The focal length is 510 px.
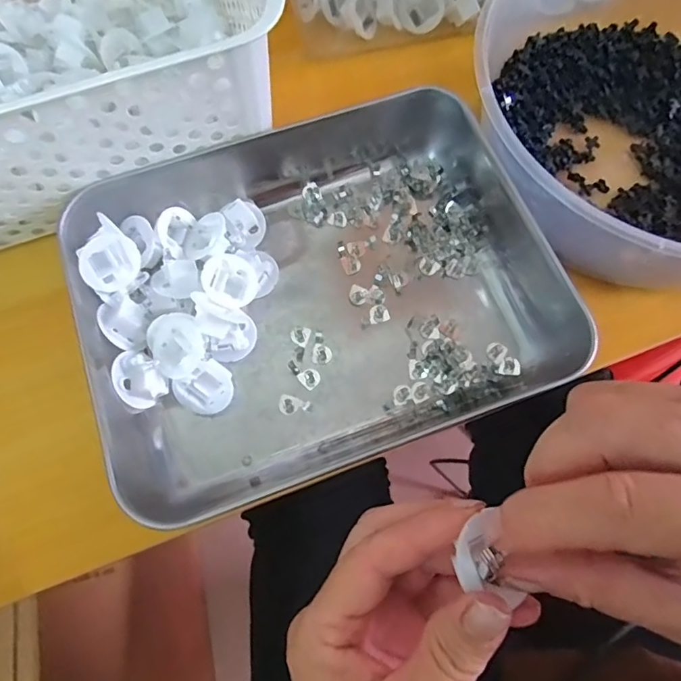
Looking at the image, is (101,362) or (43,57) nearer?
(101,362)

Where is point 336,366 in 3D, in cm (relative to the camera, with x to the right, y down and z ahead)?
(-0.3, 1.5, 30.1)

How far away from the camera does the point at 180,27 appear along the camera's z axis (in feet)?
1.17

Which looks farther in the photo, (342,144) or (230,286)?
(342,144)

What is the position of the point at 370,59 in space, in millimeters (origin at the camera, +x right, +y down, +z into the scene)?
(23, -219, 394)

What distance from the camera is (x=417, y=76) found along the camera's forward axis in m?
0.40

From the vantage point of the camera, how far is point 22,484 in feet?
0.95

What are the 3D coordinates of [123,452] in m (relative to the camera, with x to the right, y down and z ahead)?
(-0.107, 0.056, 0.250)

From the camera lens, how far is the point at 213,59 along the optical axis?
243 mm

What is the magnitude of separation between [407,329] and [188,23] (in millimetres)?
263

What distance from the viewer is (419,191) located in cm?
34.4

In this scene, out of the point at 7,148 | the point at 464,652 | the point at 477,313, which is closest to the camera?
the point at 464,652

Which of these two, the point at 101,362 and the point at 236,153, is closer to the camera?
the point at 101,362

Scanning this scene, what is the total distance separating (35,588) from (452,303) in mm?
284

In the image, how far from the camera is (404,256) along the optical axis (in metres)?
0.32

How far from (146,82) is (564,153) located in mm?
266

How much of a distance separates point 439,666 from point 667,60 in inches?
16.38

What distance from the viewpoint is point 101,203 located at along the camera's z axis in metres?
0.29

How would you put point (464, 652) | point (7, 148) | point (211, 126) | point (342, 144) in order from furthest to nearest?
point (342, 144)
point (211, 126)
point (7, 148)
point (464, 652)

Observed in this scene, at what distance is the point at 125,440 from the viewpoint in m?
0.26

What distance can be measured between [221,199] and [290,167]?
55 mm

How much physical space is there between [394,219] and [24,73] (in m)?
0.25

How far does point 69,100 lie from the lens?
23.5cm
